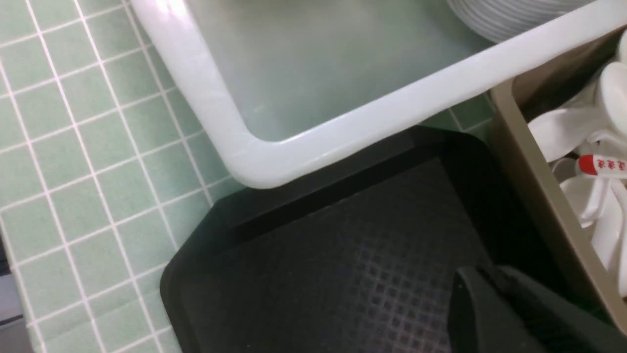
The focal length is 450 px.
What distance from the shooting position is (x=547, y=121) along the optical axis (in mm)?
357

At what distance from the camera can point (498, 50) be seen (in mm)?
273

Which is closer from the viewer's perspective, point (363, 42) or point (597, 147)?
point (597, 147)

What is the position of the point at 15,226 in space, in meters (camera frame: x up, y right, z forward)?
(-0.041, -0.243, 0.369)

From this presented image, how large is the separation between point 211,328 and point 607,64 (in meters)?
0.362

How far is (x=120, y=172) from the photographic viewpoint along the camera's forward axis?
385 millimetres

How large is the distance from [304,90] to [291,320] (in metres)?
0.202

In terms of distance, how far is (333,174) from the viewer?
0.363 metres

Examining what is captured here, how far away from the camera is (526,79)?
338 mm

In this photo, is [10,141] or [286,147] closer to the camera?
[286,147]

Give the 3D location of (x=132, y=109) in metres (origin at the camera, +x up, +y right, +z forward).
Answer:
(0.059, -0.159, 0.400)

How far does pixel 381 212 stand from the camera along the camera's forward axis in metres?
0.386

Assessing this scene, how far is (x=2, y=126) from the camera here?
38.9 centimetres

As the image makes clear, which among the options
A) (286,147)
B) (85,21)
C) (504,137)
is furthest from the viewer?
(85,21)

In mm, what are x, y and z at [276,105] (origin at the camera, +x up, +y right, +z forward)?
(64, -34, 407)

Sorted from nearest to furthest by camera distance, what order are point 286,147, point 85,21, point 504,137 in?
1. point 286,147
2. point 504,137
3. point 85,21

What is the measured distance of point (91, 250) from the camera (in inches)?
14.48

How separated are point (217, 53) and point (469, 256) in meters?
0.290

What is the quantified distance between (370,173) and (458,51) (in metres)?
0.157

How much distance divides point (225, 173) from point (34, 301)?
0.586ft

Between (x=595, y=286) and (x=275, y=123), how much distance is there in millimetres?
277

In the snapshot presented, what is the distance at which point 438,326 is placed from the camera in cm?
36.6
